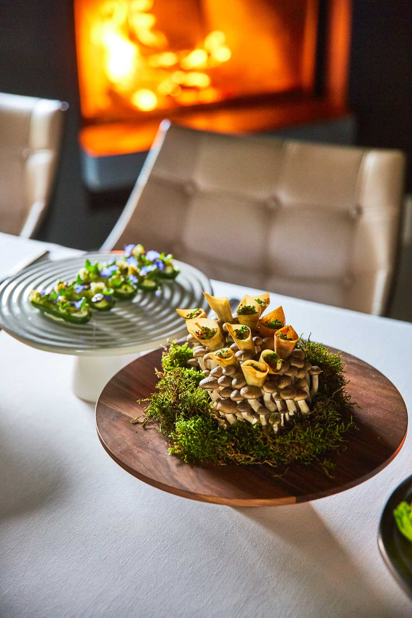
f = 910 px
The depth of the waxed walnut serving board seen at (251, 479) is 31 inches.
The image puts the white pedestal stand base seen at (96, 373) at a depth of 41 inches.
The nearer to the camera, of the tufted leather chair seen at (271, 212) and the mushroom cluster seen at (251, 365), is the mushroom cluster.
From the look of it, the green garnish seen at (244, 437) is 32 inches from the camera.
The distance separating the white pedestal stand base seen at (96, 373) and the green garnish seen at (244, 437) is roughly 11 inches.
